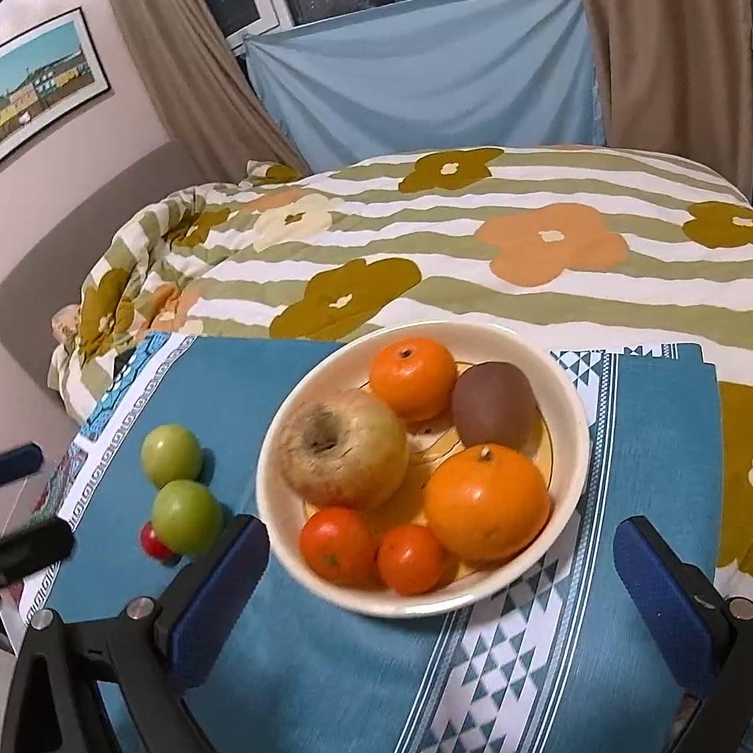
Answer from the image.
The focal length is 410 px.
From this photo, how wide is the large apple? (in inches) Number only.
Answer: 2.9
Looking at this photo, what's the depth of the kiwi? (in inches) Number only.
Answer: 8.9
